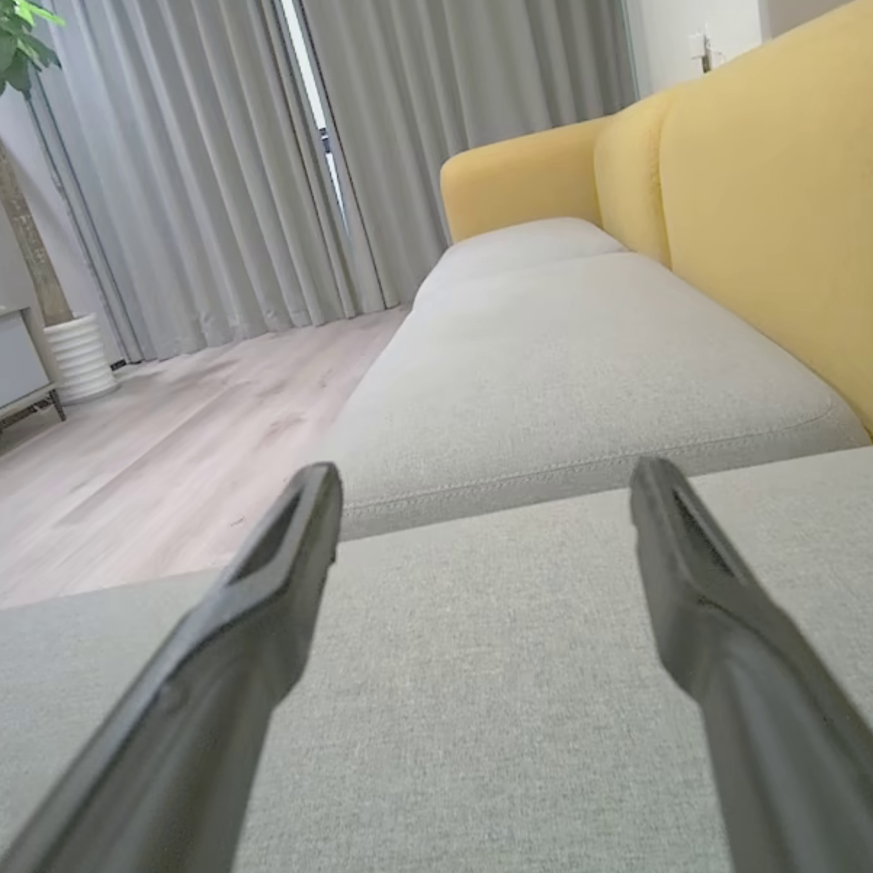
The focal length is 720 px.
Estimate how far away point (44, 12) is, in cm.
288.5
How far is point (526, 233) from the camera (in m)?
2.350
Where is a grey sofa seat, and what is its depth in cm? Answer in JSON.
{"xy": [568, 365], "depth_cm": 78.3}
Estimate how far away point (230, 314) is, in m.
3.814
